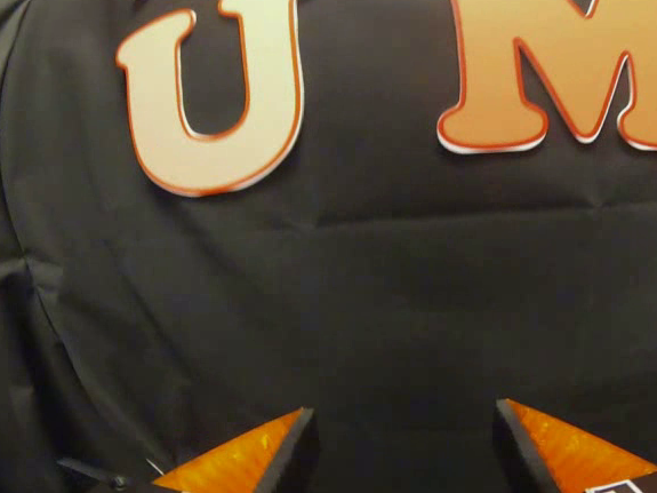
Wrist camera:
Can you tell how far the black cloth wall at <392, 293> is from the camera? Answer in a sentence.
I'd say 453 mm.
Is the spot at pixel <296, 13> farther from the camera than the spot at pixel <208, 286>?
no
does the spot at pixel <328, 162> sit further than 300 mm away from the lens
yes
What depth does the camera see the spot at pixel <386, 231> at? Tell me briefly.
432 mm.
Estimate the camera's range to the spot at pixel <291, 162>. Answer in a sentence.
Its depth is about 440 mm.
